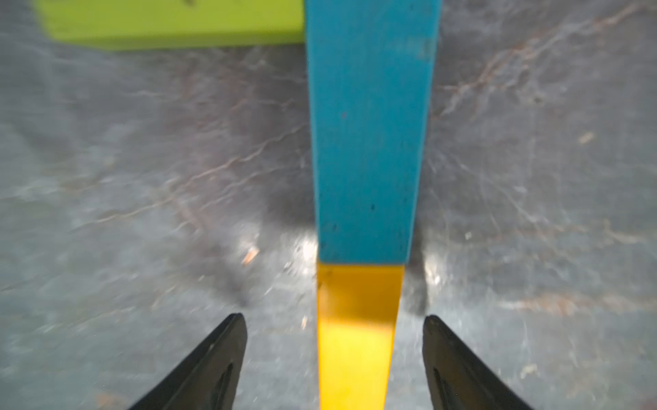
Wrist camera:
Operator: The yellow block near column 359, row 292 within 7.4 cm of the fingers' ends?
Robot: Yes.
